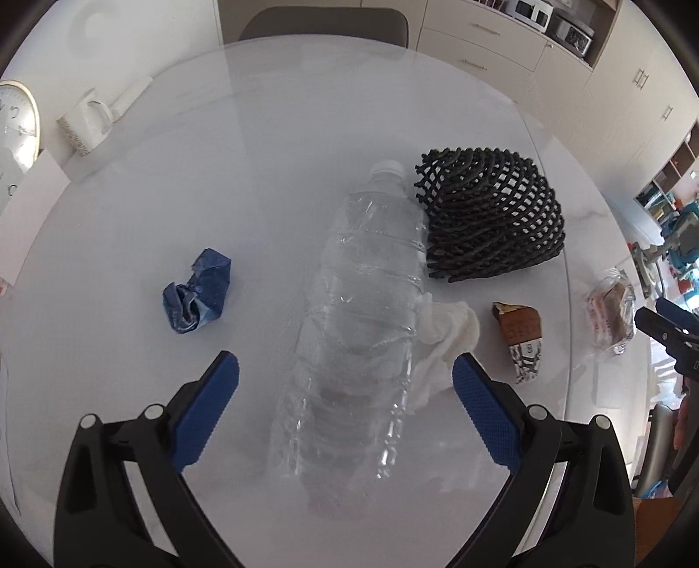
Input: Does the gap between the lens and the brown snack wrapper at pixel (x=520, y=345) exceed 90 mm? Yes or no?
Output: yes
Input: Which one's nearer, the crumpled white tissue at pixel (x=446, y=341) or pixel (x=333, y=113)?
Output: crumpled white tissue at pixel (x=446, y=341)
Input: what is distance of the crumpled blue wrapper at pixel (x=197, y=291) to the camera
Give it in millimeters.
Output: 150
